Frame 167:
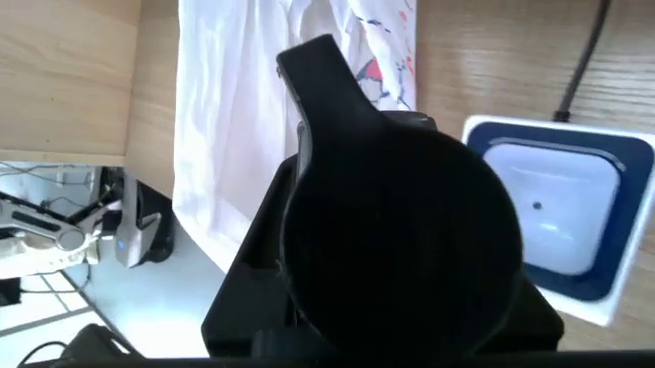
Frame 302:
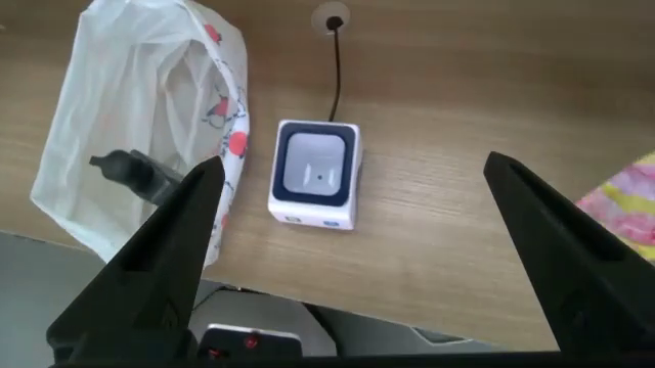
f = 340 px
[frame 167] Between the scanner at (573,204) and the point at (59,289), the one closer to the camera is the scanner at (573,204).
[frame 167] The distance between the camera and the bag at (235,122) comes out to thirty-four centimetres.
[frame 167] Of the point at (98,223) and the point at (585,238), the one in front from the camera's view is the point at (585,238).
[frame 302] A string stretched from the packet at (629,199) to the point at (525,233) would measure twenty-nine centimetres.
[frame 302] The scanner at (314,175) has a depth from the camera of thirty-six centimetres.
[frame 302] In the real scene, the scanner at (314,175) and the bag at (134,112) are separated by twenty-seven centimetres, point to point.
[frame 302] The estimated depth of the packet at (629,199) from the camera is thirty centimetres.
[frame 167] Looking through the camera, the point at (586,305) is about seventeen centimetres away.
